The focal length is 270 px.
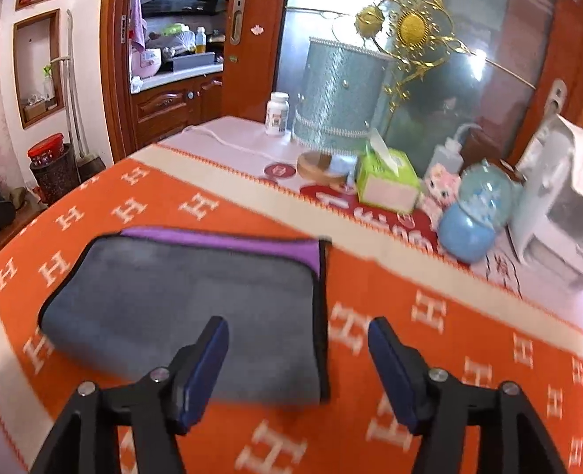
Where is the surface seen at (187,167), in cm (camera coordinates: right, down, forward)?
(-19.4, -13.0, 46.5)

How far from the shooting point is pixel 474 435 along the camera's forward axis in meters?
0.172

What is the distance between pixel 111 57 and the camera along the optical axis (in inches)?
29.91

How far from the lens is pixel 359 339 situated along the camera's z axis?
258 millimetres

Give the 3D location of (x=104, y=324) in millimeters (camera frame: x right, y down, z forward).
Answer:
(-185, 83, 208)

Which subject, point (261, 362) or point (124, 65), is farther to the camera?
point (124, 65)

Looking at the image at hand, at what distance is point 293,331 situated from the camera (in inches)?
9.48

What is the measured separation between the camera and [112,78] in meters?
0.829

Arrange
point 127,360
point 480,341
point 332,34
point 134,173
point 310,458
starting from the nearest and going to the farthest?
point 310,458 < point 127,360 < point 480,341 < point 134,173 < point 332,34

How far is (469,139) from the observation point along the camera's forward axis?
48.6cm

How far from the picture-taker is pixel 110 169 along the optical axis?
0.449m

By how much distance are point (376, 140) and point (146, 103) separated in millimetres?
1253

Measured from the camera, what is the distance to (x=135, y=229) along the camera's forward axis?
1.061 ft

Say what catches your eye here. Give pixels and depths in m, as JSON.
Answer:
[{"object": "blanket", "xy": [260, 321], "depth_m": 0.246}]

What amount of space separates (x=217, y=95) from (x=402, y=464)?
1.942 meters

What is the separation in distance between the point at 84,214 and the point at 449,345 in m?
0.551

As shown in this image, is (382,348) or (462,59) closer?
(382,348)

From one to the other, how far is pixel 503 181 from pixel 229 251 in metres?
0.398
